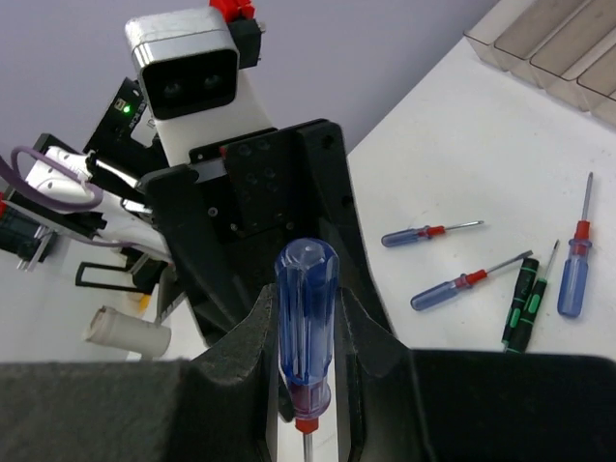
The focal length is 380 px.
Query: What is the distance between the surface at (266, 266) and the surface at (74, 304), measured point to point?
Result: 139.1 centimetres
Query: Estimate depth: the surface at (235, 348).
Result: 8.4 centimetres
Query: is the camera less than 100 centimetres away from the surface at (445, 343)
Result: yes
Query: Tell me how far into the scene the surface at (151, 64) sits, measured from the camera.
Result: 15.2 centimetres
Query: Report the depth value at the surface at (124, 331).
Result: 91.4 centimetres
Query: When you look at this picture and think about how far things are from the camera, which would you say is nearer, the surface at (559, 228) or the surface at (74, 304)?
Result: the surface at (559, 228)
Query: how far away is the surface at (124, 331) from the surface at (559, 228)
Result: 91.1 centimetres
